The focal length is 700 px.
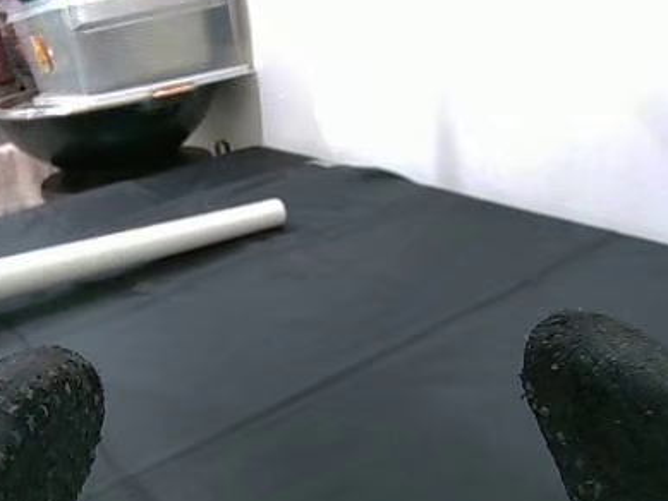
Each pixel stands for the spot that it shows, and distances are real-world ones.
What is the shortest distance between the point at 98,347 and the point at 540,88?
43.7 cm

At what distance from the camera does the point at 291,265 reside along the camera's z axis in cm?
60.9

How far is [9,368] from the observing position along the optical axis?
0.080 metres

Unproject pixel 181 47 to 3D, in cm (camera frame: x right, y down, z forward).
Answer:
(-22.0, -29.1, 101.3)

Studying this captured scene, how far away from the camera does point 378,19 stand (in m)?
0.806

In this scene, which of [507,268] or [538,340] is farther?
[507,268]

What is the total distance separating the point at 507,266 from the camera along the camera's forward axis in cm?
56.8

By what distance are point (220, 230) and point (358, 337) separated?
9.23 inches

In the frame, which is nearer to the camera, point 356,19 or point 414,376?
point 414,376

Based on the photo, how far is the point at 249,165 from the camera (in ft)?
2.993

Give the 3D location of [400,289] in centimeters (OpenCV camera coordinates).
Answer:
(5.1, 3.0, 54.7)

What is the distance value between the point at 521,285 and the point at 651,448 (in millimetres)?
472

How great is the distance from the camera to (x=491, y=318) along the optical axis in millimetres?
491

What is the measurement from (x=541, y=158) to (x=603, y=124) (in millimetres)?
71

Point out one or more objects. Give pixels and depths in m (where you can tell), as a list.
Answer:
- dark bowl (119, 127): 1.007 m
- clear lidded container (119, 23)

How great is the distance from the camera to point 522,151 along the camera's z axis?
26.75 inches

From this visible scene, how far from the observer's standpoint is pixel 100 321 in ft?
1.765

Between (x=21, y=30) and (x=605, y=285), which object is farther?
(x=21, y=30)
